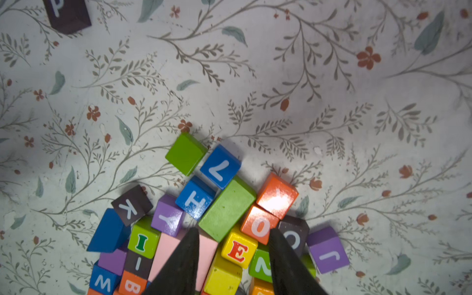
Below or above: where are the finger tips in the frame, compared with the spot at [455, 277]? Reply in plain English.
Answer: The finger tips appear above the spot at [455, 277] in the frame.
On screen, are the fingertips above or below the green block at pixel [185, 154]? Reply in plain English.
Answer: The fingertips appear below the green block at pixel [185, 154] in the camera image.
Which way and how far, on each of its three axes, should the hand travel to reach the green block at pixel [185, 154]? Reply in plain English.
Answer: For the jaws to reach the green block at pixel [185, 154], they need to travel 4.8cm left, 0.9cm up and 7.7cm forward.
